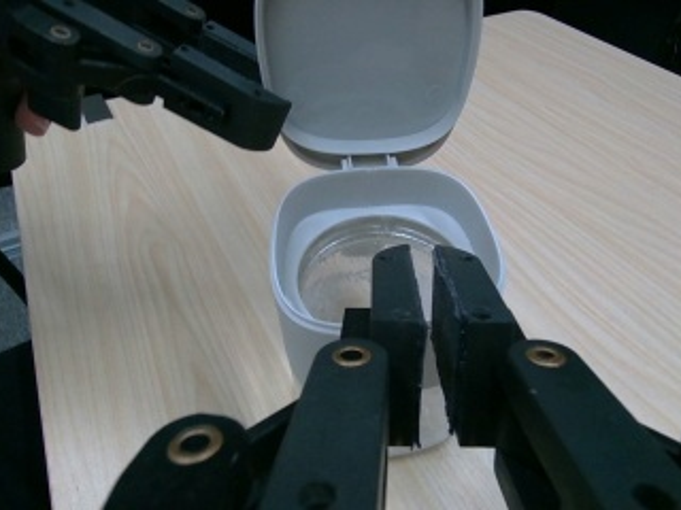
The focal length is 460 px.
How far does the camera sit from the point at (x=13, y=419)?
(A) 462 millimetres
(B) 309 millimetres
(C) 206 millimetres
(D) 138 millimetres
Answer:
B
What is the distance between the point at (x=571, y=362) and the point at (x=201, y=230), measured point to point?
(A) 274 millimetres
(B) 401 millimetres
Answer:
A
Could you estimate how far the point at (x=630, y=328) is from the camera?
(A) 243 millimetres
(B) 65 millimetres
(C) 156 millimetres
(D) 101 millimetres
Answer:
A
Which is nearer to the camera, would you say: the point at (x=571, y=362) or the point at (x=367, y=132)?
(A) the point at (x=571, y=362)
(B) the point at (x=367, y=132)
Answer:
A
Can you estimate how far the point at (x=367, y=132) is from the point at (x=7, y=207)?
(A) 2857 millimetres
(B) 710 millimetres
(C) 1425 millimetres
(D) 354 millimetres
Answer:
C
